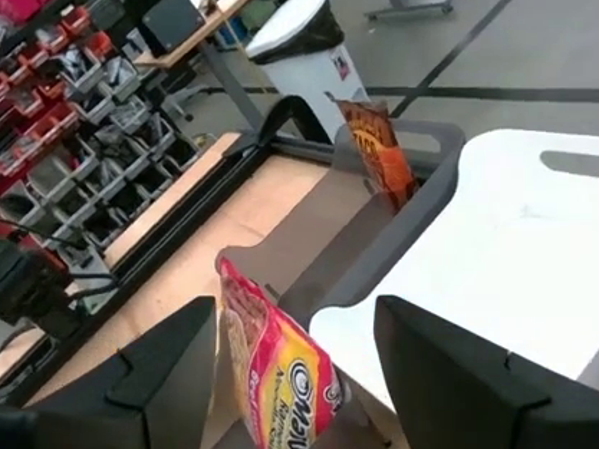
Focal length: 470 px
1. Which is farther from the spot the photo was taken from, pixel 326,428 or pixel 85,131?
pixel 85,131
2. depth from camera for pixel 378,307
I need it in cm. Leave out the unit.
10.6
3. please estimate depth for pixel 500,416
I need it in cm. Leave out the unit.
6.4
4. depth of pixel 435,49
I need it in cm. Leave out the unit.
251.6
